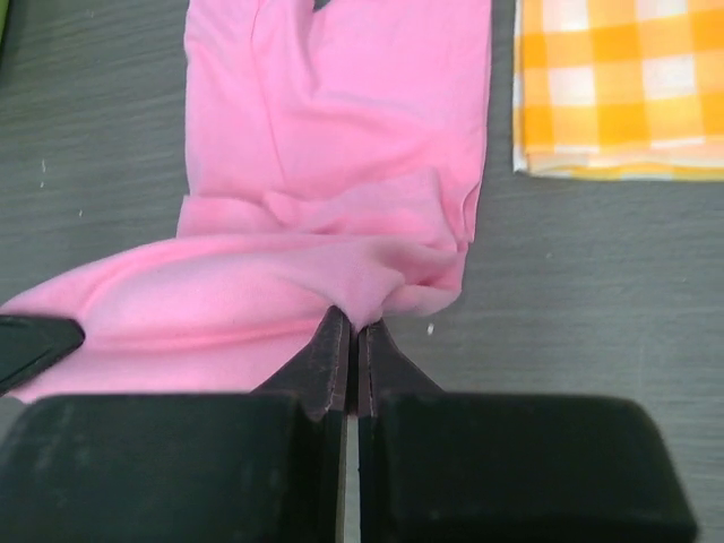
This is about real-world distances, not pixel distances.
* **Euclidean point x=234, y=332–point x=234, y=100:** 20.6 cm.
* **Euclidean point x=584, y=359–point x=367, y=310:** 16.9 cm.
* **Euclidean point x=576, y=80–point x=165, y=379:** 27.2 cm.
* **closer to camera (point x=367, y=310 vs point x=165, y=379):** Point x=367, y=310.
